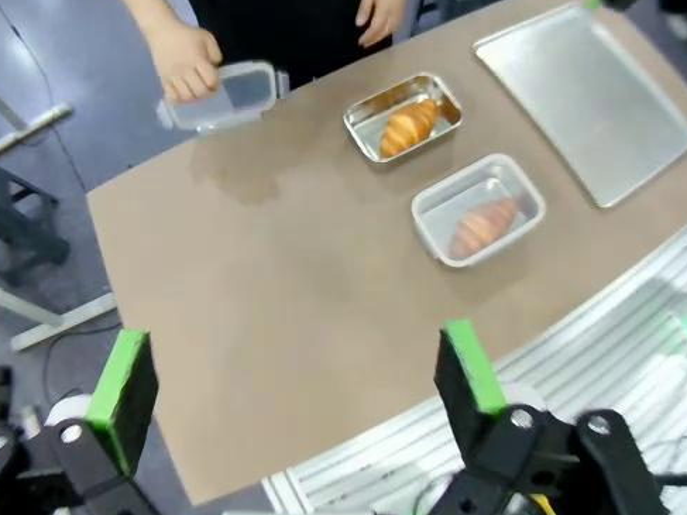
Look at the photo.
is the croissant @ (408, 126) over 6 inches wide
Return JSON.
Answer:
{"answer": false}
